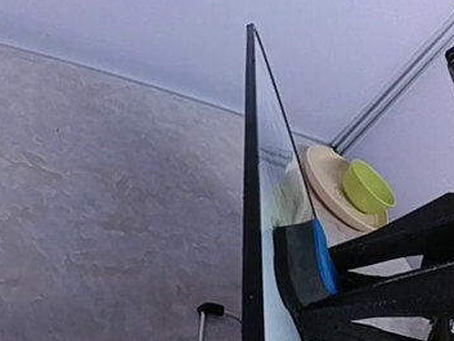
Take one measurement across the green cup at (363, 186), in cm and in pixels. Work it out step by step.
Actual size ≈ 9.6 cm
Edges: (347, 170), (385, 208)
Apparent size = √((385 - 347)² + (208 - 170)²) = 54 px
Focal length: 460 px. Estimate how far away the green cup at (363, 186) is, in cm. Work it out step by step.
Distance from the camera = focal length · actual size / apparent size = 460 · 9.6 / 54 = 81.8 cm
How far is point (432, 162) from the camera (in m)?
0.881
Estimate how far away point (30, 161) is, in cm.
40.5
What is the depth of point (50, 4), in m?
0.516
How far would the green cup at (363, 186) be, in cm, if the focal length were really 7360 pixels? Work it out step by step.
Distance from the camera = focal length · actual size / apparent size = 7360 · 9.6 / 54 = 1308.4 cm
